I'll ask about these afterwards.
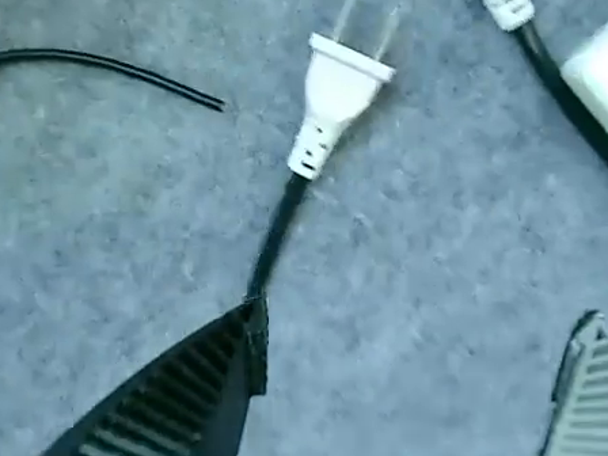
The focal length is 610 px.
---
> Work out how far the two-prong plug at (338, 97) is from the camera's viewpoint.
It's 16.6 centimetres away.
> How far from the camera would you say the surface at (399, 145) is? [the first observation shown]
About 18.0 centimetres.
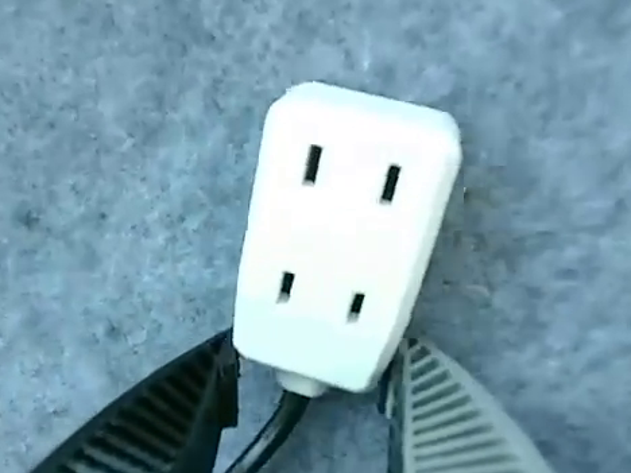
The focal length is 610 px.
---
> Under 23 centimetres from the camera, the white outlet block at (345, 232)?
yep
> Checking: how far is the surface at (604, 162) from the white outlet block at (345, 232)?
Around 4.5 centimetres.
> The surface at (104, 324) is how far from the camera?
Approximately 13.2 centimetres.
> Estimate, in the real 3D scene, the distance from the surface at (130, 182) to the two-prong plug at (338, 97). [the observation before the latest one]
Around 7.1 centimetres.
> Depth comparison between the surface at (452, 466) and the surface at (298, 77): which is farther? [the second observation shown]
It's the surface at (298, 77).
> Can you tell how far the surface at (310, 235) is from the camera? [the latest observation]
About 9.8 centimetres.
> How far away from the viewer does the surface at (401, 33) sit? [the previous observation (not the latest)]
The depth is 17.1 centimetres.
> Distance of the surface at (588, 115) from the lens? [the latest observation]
It's 10.2 centimetres away.
